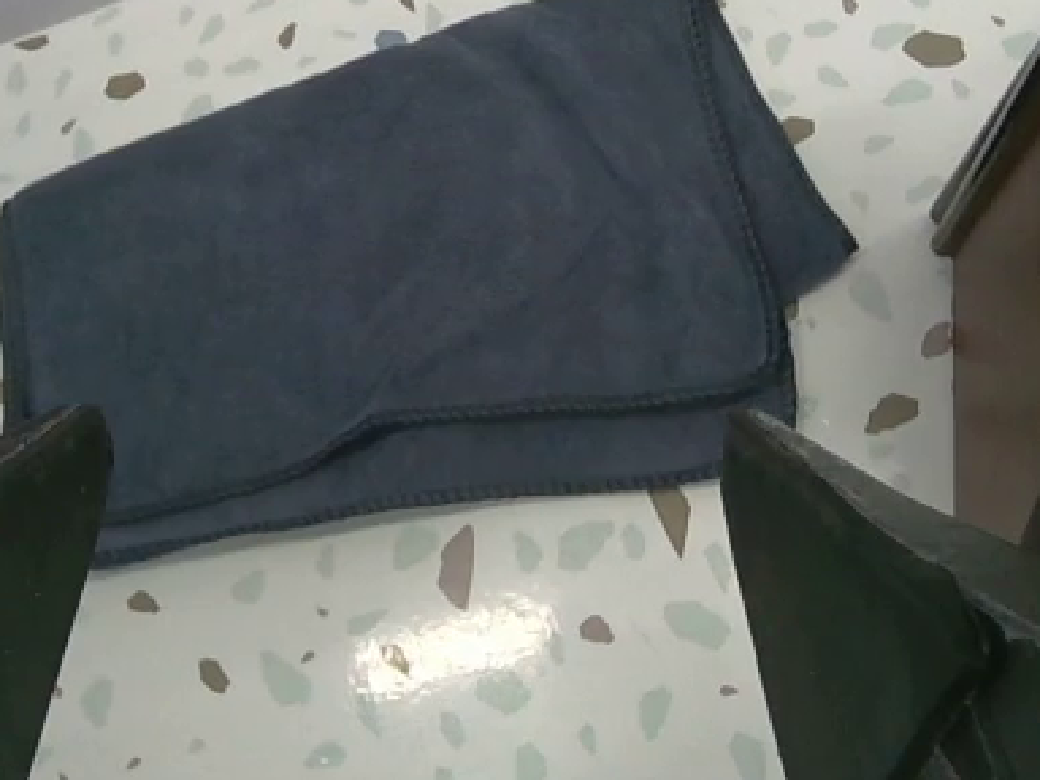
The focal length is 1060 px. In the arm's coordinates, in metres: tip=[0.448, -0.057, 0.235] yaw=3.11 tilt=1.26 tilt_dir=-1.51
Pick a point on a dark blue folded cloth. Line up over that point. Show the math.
Dark blue folded cloth: at (399, 274)
Where the gripper would land: (604, 588)
Gap right in the image ~ -0.069 m
Gap up in the image ~ 0.111 m
Image right, in the arm's axes = (cos(yaw), sin(yaw)) = (cos(3.11), sin(3.11)) = (-1.000, 0.032)
Image up, in the arm's axes = (-sin(yaw), cos(yaw)) = (-0.032, -1.000)
Move = gap right * image right + gap up * image up = -0.069 * (-1.000, 0.032) + 0.111 * (-0.032, -1.000) = (0.065, -0.113) m
Target = tip + move = (0.448, -0.057) + (0.065, -0.113) = (0.513, -0.170) m
Length of the move = sqrt(0.065**2 + (-0.113)**2) = 0.130 m
Lined up before the move (within 0.02 m)? 0.130 >= 0.02, so no
